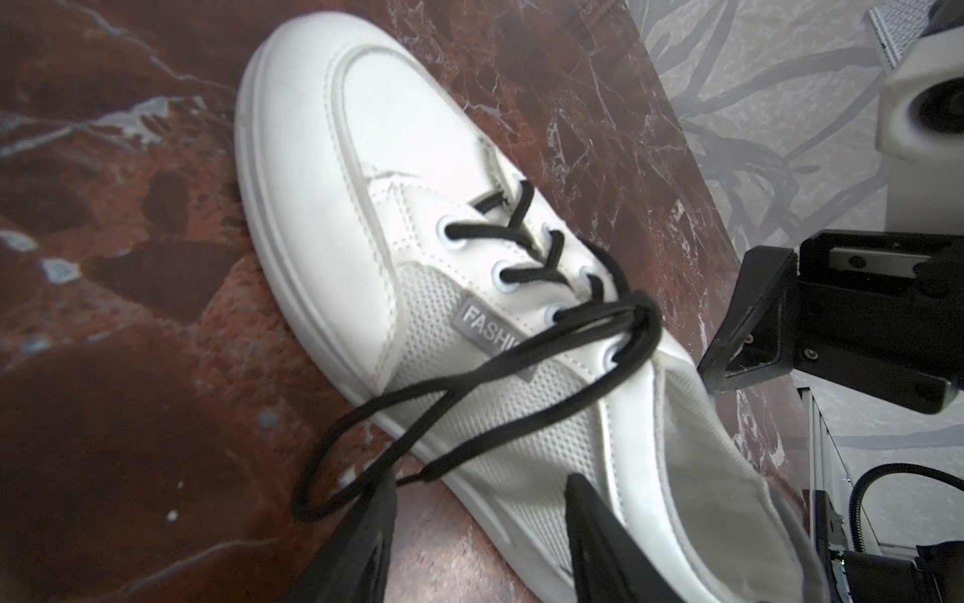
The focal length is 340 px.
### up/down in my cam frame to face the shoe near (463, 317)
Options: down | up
up

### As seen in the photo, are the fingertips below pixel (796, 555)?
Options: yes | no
no

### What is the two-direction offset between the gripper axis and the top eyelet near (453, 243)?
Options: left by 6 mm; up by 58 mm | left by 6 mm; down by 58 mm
left by 6 mm; up by 58 mm

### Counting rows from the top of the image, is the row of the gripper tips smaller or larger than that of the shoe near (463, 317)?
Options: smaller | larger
larger

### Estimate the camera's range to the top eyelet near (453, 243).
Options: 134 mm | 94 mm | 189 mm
94 mm

